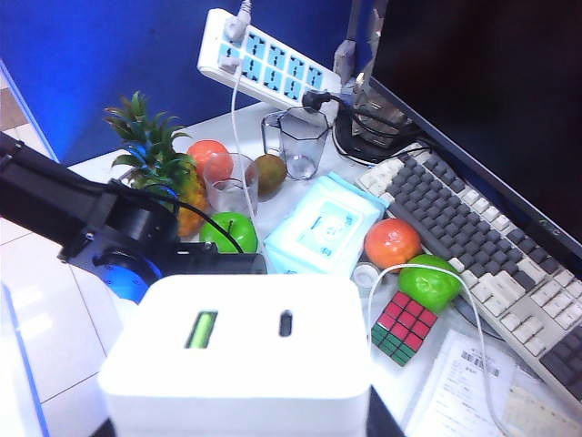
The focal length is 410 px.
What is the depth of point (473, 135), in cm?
49.1
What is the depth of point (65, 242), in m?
0.302
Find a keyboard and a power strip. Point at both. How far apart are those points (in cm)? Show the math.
Keyboard: at (526, 295), depth ≈ 56.4 cm
Power strip: at (277, 76), depth ≈ 69.6 cm
Difference across the image ≈ 48.4 cm
Depth difference = 69.6 − 56.4 = 13.2 cm
Total distance = √(difference across the image² + depth difference²) = √(48.4² + 13.2²) = 50.2 cm
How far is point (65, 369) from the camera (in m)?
1.290
